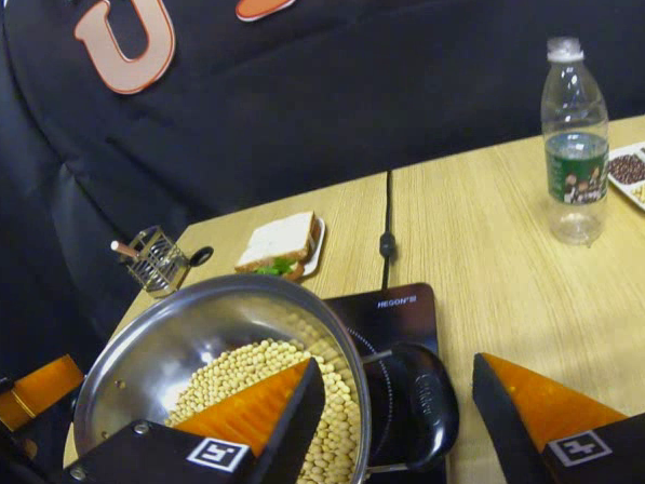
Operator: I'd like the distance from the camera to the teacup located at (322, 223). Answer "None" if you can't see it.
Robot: None
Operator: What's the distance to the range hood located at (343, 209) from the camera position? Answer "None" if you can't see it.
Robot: None
Operator: Where in the image do you see a dark cooktop, and how far from the camera (in millimetres)? Answer "None" if you can't see it.
Robot: (390, 314), 276 millimeters
